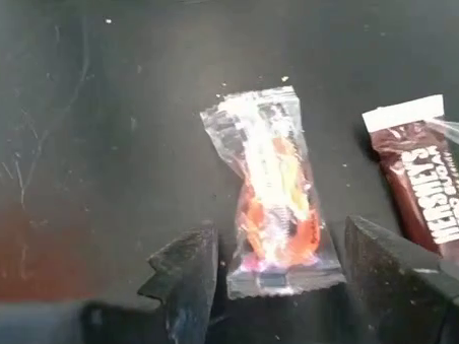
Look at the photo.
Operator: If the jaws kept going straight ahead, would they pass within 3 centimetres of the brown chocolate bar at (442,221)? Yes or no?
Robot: no
